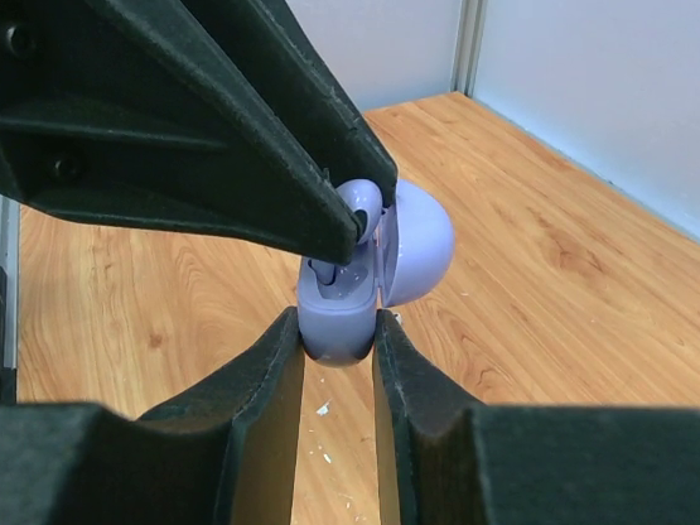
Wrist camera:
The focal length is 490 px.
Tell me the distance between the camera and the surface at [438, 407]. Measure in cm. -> ~7.8 cm
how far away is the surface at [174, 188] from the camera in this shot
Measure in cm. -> ~11.7 cm
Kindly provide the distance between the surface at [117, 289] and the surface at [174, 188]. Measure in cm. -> ~44.1 cm
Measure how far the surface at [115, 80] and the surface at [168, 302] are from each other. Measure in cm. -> ~42.3 cm
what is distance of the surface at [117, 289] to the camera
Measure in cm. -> ~51.0 cm
